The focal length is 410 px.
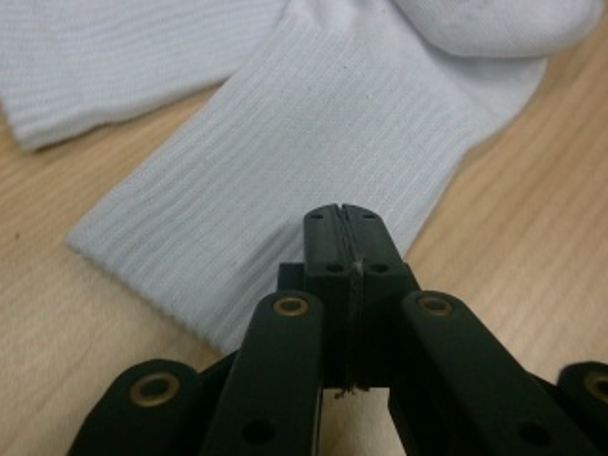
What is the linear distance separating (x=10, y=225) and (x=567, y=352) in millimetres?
153

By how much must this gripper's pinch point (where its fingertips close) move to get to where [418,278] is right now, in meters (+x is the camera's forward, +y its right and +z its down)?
(0.001, 0.023, 0.006)

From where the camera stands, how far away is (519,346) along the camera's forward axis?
0.365 feet

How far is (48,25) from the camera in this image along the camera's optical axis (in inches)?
5.03

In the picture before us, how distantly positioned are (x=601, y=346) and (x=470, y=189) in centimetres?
5.6

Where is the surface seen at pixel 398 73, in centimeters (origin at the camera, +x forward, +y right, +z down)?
(13.8, 3.2, -5.2)

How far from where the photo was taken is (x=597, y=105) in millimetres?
143

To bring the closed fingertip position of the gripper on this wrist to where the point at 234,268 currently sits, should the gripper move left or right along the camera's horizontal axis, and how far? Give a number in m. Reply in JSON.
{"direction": "left", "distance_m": 0.025}

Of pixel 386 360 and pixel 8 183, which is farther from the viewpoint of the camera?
pixel 8 183

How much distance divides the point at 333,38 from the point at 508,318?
0.103m

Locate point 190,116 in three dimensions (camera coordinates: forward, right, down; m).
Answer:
(0.124, -0.034, -0.034)

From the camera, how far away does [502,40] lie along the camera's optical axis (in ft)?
0.443

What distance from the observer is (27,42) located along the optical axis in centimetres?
12.7

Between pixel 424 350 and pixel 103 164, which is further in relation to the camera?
pixel 103 164

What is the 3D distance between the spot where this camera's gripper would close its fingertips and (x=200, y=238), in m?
0.037

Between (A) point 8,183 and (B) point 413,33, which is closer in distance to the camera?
(A) point 8,183

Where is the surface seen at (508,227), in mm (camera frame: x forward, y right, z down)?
(122, 60, 0)

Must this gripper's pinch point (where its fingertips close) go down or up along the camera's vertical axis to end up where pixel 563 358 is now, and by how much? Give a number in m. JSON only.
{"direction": "down", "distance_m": 0.028}

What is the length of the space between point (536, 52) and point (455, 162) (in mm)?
51

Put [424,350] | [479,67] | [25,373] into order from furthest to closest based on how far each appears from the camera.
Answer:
1. [479,67]
2. [25,373]
3. [424,350]

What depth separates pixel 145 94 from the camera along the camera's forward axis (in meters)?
0.122

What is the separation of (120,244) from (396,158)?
0.272 ft

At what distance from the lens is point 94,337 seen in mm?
100

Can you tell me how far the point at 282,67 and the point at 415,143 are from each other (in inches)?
1.93

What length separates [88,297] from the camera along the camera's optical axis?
10.4 centimetres

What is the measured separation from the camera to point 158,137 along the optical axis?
122 millimetres

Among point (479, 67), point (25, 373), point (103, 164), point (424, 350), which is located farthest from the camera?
point (479, 67)
